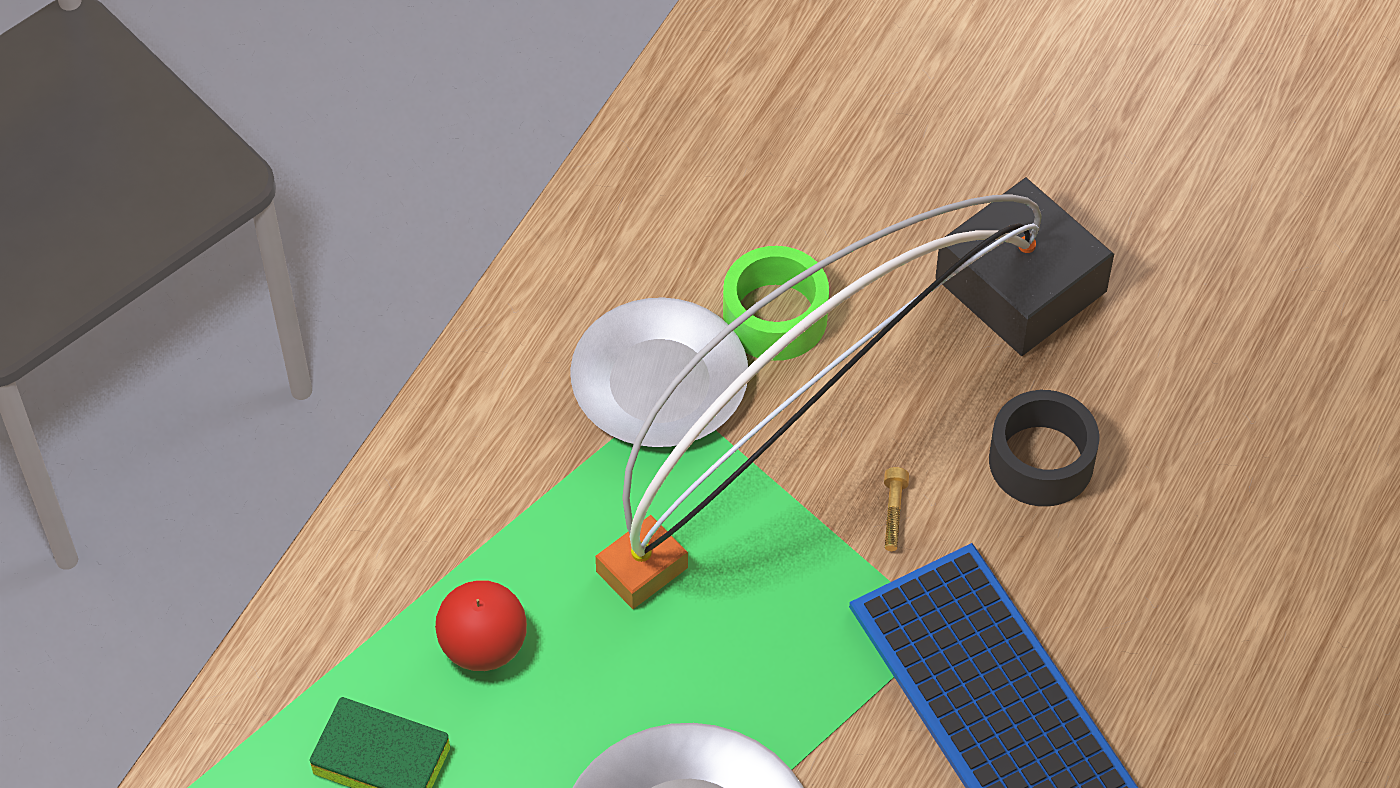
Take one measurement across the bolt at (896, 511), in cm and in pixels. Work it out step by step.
True size ≈ 8.0 cm
Opposite edges: (896, 467), (896, 549)
Apparent size = 549 - 467 = 82 px
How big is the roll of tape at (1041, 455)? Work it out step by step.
True size ≈ 10.9 cm
Opposite edges: (1032, 504), (1054, 391)
Apparent size = √((1054 - 1032)² + (504 - 391)²) = 115 px
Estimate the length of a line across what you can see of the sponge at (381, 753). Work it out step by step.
True size ≈ 11.0 cm
Opposite edges: (322, 733), (438, 773)
Apparent size = √((438 - 322)² + (773 - 733)²) = 123 px
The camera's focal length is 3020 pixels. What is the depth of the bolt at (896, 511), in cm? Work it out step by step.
Depth = focal length × true size / apparent size = 3020 × 8.0 / 82 = 294.6 cm
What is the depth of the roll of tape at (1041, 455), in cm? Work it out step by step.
Depth = focal length × true size / apparent size = 3020 × 10.9 / 115 = 286.2 cm
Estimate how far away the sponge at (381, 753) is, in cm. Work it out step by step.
Depth = focal length × true size / apparent size = 3020 × 11.0 / 123 = 270.1 cm
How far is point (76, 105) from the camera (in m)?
3.663
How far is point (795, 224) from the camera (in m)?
2.981
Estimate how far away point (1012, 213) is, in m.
2.901
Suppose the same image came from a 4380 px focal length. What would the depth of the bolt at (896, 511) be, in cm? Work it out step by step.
Depth = focal length × true size / apparent size = 4380 × 8.0 / 82 = 427.3 cm
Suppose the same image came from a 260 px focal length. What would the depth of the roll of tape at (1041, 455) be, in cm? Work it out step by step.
Depth = focal length × true size / apparent size = 260 × 10.9 / 115 = 24.6 cm
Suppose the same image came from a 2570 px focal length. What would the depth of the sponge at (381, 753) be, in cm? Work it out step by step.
Depth = focal length × true size / apparent size = 2570 × 11.0 / 123 = 229.8 cm
